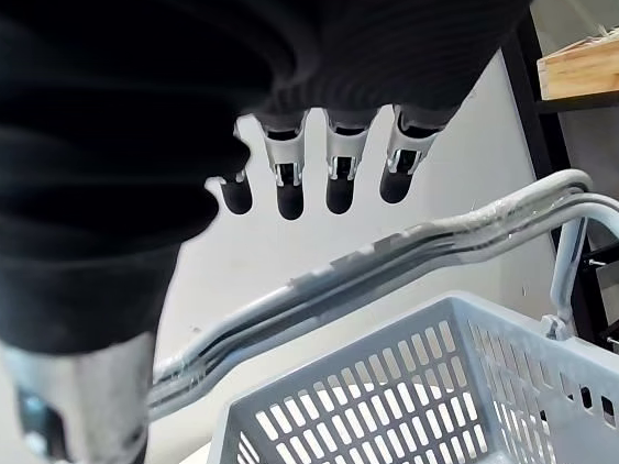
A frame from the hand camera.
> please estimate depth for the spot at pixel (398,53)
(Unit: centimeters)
The spot at pixel (398,53) sits about 6.8 cm away.
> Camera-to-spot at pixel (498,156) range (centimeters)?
The camera is 56.4 cm from the spot at pixel (498,156).
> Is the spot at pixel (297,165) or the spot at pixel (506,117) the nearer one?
The spot at pixel (297,165) is closer.
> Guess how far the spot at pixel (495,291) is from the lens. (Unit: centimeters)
Looks like 59.1 cm.
